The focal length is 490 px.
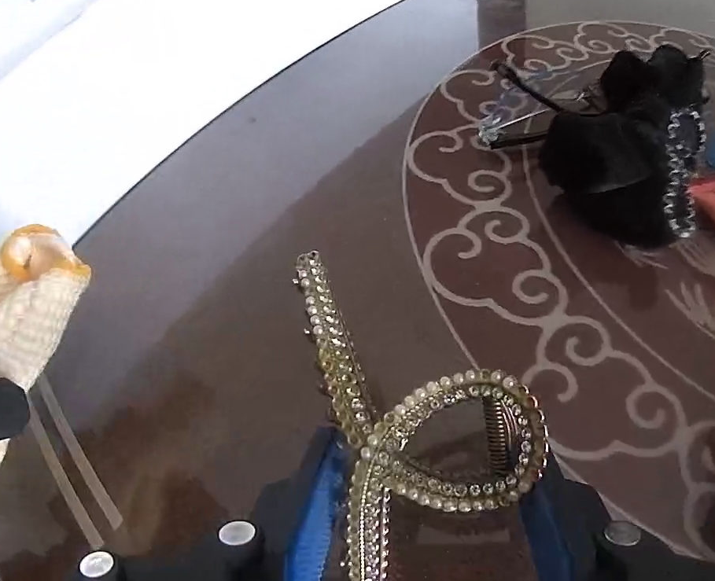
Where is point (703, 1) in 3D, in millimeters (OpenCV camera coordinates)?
(254, -232, 252)

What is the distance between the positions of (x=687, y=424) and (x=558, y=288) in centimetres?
5.8

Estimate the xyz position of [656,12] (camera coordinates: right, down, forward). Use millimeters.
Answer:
(193, -196, 242)

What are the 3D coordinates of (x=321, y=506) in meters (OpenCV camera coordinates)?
(-0.008, 0.041, 0.086)

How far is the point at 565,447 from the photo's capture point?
0.114 metres

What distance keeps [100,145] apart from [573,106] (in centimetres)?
22.3

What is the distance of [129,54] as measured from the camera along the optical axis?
0.194 metres

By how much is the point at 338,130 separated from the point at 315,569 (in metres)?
0.181

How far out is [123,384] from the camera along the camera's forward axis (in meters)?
0.158

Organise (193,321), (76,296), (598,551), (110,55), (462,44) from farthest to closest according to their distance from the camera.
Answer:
1. (462,44)
2. (110,55)
3. (193,321)
4. (76,296)
5. (598,551)

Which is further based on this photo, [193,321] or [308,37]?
[308,37]

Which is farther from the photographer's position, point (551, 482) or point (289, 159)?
point (289, 159)

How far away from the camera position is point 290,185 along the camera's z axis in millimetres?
195

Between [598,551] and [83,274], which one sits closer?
[598,551]

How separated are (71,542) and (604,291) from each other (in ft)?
0.645

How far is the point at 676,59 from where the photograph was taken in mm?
135

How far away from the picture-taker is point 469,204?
16.9 centimetres

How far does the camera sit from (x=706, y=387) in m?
0.112

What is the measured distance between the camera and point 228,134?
0.230 meters

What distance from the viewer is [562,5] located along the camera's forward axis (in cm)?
25.5

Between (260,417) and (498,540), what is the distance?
0.076 m

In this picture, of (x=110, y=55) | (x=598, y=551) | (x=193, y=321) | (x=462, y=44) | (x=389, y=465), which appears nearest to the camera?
(x=598, y=551)

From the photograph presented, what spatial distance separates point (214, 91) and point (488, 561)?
247 millimetres
